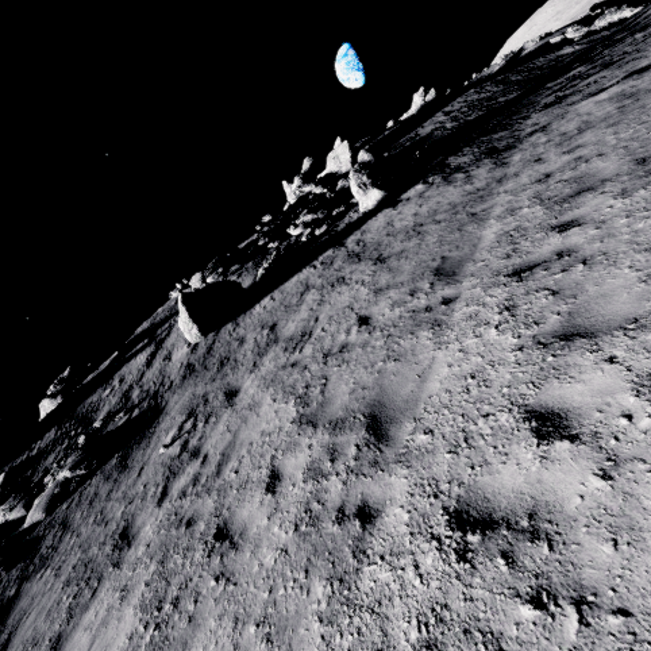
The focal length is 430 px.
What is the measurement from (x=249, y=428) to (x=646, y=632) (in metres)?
7.40

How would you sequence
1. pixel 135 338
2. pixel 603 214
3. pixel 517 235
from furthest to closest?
pixel 135 338
pixel 517 235
pixel 603 214

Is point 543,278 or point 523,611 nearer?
point 523,611

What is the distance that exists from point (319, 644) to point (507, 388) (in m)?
2.92

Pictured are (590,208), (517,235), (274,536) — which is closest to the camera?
(274,536)

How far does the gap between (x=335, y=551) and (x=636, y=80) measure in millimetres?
12791

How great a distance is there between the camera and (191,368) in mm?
15689

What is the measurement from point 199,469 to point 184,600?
12.1 feet

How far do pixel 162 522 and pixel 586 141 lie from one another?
38.2 feet

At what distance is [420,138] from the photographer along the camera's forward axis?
91.6 feet

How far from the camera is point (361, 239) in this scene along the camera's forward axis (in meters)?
16.1

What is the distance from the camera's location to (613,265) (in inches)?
194

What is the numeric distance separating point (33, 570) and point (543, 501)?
1256cm

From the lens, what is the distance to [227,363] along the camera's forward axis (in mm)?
13882

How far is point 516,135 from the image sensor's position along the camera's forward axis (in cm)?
1511

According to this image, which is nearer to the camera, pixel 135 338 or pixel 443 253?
pixel 443 253

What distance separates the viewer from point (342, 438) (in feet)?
20.1

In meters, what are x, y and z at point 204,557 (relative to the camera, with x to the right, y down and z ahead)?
(-1.74, 3.29, 6.07)

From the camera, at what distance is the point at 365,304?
1015cm

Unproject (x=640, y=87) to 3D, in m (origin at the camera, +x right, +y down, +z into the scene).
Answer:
(7.05, -5.37, 10.15)

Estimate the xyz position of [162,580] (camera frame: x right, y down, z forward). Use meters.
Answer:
(-2.45, 3.80, 6.34)

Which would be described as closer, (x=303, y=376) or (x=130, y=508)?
(x=303, y=376)

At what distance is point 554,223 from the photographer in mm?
7080
